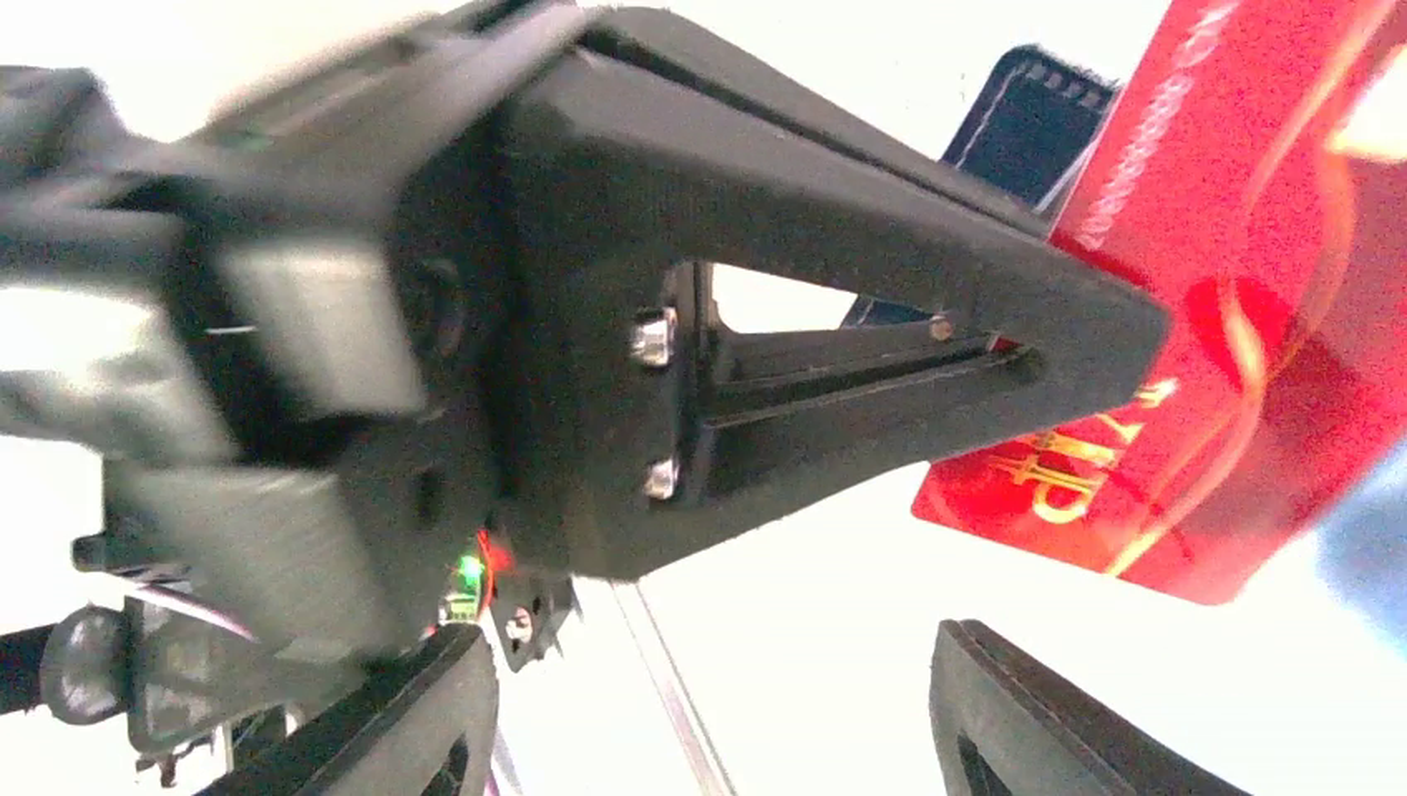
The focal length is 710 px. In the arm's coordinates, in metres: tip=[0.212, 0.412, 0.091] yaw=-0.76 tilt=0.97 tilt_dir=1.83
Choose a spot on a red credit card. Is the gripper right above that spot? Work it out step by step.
Red credit card: at (1238, 203)
Where the gripper would land: (1037, 568)
Gap right in the image ~ 0.048 m
Gap up in the image ~ 0.055 m
Image right, in the arm's axes = (cos(yaw), sin(yaw)) = (cos(-0.76), sin(-0.76)) = (0.725, -0.689)
Image up, in the arm's axes = (-sin(yaw), cos(yaw)) = (0.689, 0.725)
Move = gap right * image right + gap up * image up = 0.048 * (0.725, -0.689) + 0.055 * (0.689, 0.725) = (0.073, 0.007) m
Target = tip + move = (0.212, 0.412) + (0.073, 0.007) = (0.285, 0.419) m
Length of the move = sqrt(0.073**2 + 0.007**2) = 0.073 m
Lined up (within 0.02 m)? 0.073 >= 0.02, so no
